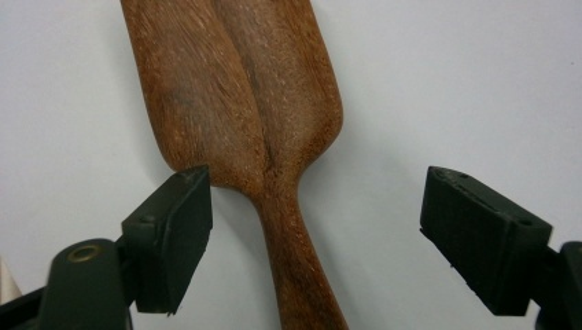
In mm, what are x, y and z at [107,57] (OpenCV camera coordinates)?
(-104, -61, 169)

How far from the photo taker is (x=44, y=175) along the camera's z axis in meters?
0.15

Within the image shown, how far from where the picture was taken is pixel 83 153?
0.503 ft

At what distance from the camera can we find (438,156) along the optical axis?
16.4 centimetres

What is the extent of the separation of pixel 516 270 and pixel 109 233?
15.9cm

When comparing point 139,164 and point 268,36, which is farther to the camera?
point 139,164

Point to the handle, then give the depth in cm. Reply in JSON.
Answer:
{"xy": [295, 253], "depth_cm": 12.3}

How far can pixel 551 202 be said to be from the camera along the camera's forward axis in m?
0.16

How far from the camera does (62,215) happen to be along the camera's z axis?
0.14 metres

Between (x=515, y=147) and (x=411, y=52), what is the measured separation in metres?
0.08

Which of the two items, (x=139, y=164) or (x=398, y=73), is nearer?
(x=139, y=164)

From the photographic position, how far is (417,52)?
182 millimetres

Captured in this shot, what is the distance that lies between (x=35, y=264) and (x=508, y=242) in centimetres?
18.4

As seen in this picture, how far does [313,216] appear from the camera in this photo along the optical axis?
15.1cm

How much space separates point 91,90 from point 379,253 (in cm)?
17.6

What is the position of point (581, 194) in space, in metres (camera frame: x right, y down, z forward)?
(0.159, 0.016, 0.162)

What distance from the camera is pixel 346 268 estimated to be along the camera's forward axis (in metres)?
0.14

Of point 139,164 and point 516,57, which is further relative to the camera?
point 516,57
